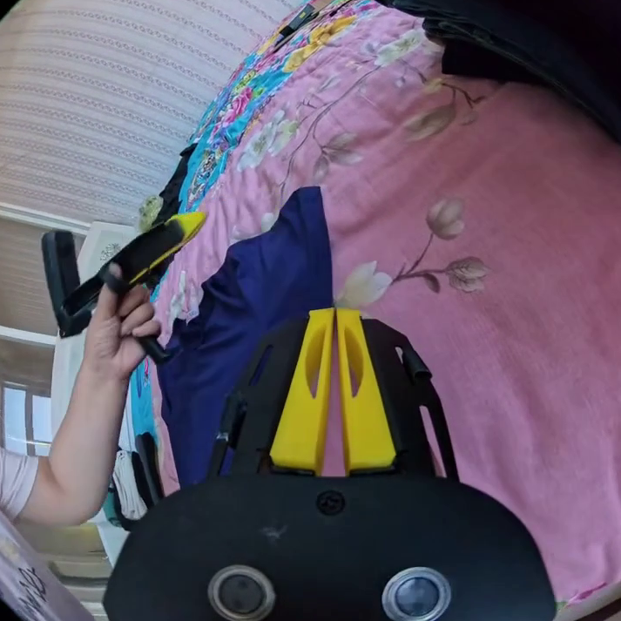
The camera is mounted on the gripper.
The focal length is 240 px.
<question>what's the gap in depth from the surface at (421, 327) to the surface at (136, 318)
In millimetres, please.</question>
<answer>approx. 81 mm</answer>
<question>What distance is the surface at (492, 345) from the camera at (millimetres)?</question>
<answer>approx. 112 mm</answer>
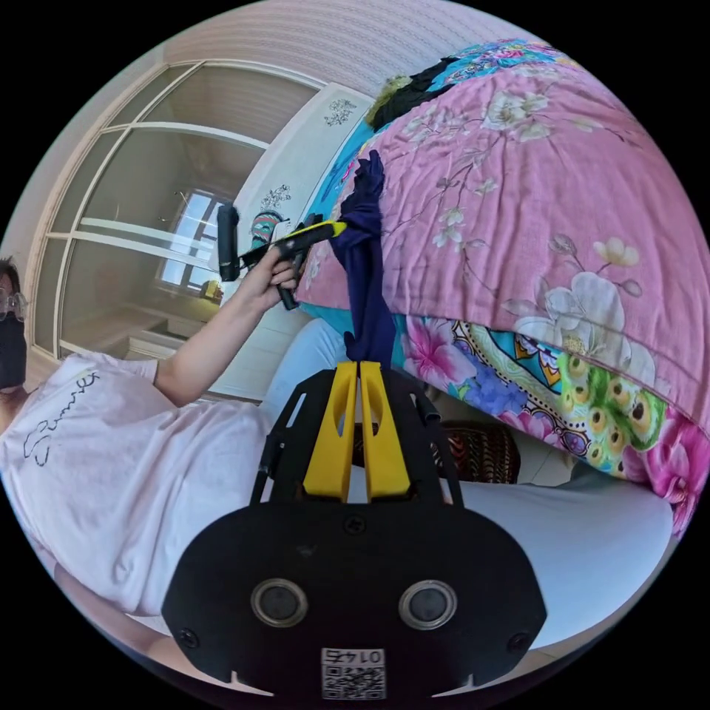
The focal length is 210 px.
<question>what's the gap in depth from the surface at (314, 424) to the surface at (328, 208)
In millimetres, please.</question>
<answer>approx. 723 mm</answer>
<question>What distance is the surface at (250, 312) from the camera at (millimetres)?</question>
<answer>approx. 317 mm</answer>
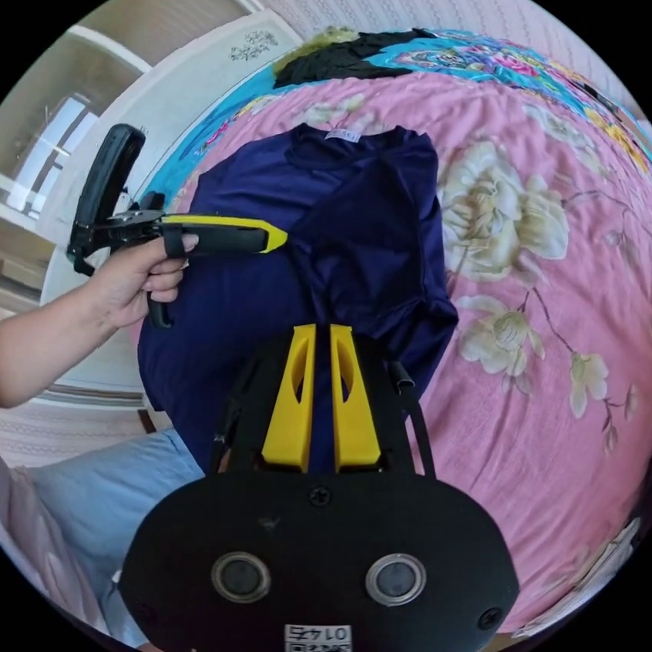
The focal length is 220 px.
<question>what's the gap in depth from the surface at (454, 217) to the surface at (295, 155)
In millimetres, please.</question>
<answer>approx. 97 mm</answer>
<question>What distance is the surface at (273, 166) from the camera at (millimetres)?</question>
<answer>approx. 281 mm</answer>
